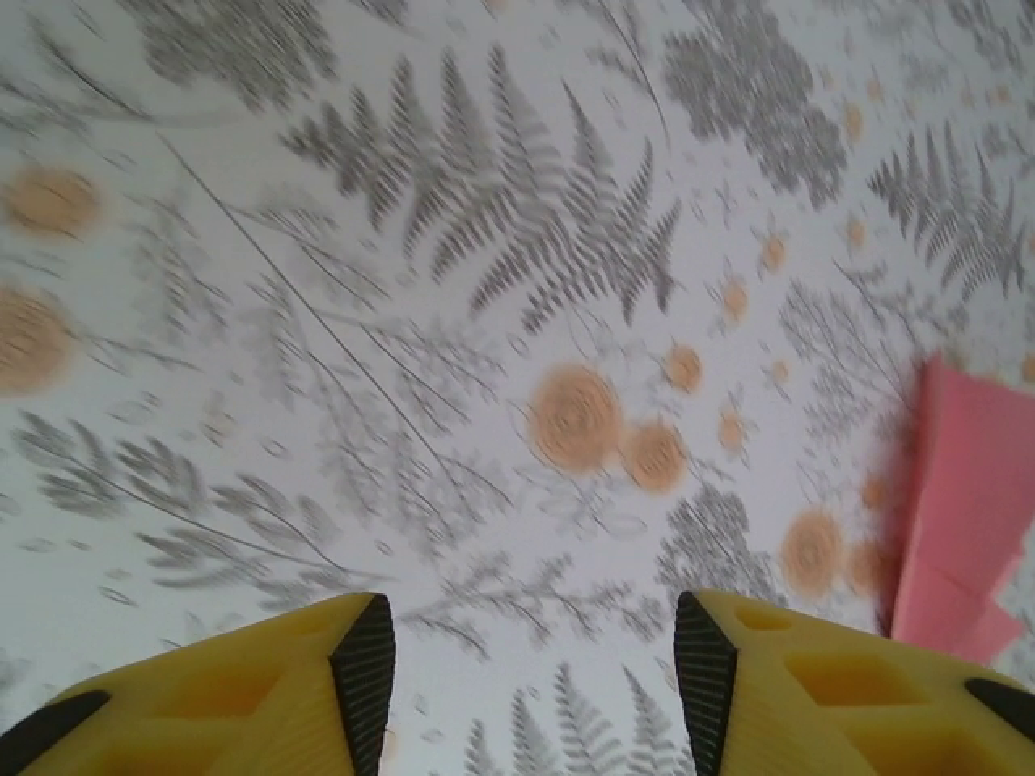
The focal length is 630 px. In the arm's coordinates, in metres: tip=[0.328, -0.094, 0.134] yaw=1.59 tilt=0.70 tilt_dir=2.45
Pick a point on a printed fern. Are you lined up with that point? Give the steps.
Printed fern: pixel (555, 222)
Spot straight below the gripper: (348, 518)
Error right in the picture ≈ 0.077 m
Error up in the picture ≈ 0.107 m
Picture right, in the arm's axes = (cos(yaw), sin(yaw)) = (cos(1.59), sin(1.59)) = (-0.019, 1.000)
Picture up, in the arm's axes = (-sin(yaw), cos(yaw)) = (-1.000, -0.019)
Move = error right × picture right + error up × picture up = 0.077 × (-0.019, 1.000) + 0.107 × (-1.000, -0.019) = (-0.108, 0.075) m
Goal = tip + move = (0.328, -0.094) + (-0.108, 0.075) = (0.220, -0.019) m
Distance to move = √((-0.108)² + 0.075²) = 0.131 m
Lined up (within 0.02 m)? 0.131 ≥ 0.02, so no
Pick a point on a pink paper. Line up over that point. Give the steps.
Pink paper: pixel (967, 521)
Spot straight below the gripper: (348, 518)
Error right in the picture ≈ 0.301 m
Error up in the picture ≈ -0.024 m
Picture right, in the arm's axes = (cos(yaw), sin(yaw)) = (cos(1.59), sin(1.59)) = (-0.019, 1.000)
Picture up, in the arm's axes = (-sin(yaw), cos(yaw)) = (-1.000, -0.019)
Move = error right × picture right + error up × picture up = 0.301 × (-0.019, 1.000) + (-0.024) × (-1.000, -0.019) = (0.018, 0.301) m
Goal = tip + move = (0.328, -0.094) + (0.018, 0.301) = (0.346, 0.207) m
Distance to move = √(0.018² + 0.301²) = 0.302 m
Lined up already (within 0.02 m)? 0.302 ≥ 0.02, so no
